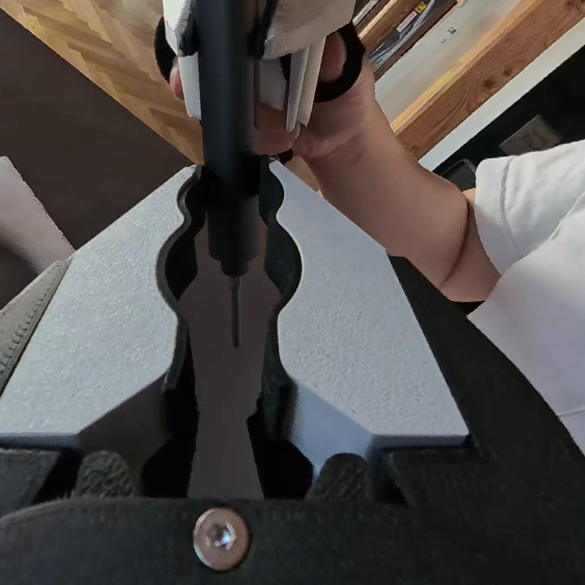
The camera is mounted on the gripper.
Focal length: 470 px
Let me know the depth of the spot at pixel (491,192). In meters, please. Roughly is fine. 0.37 m
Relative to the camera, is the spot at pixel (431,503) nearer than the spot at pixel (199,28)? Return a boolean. true
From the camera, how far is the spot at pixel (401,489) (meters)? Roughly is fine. 0.07 m
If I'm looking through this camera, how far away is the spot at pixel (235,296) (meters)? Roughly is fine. 0.17 m
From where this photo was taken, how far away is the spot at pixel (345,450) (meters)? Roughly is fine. 0.07 m
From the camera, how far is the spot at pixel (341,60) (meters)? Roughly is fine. 0.17 m
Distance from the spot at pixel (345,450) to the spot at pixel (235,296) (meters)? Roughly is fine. 0.10 m
